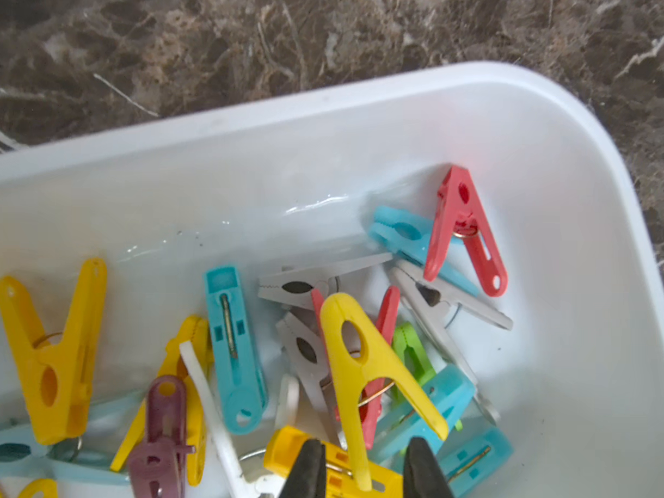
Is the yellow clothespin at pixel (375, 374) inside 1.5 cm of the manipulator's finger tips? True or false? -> False.
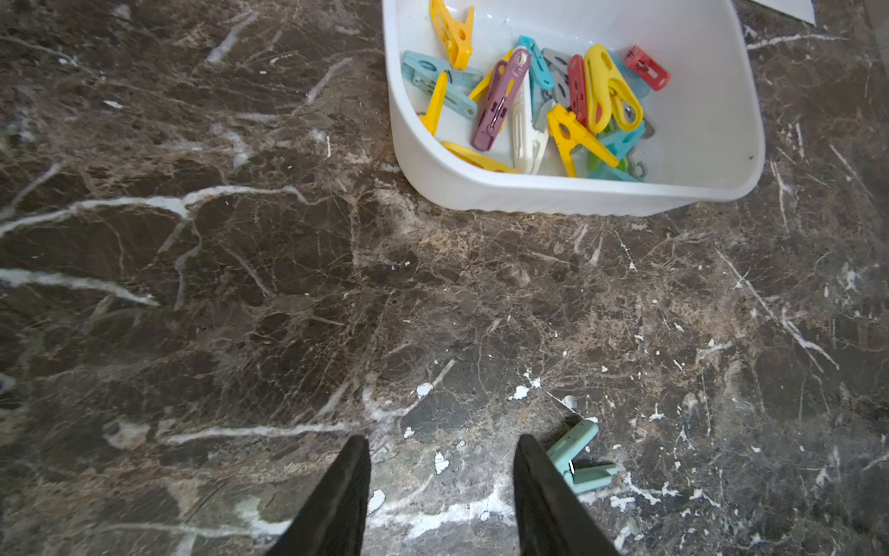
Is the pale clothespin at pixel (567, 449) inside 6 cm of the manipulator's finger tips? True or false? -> False.
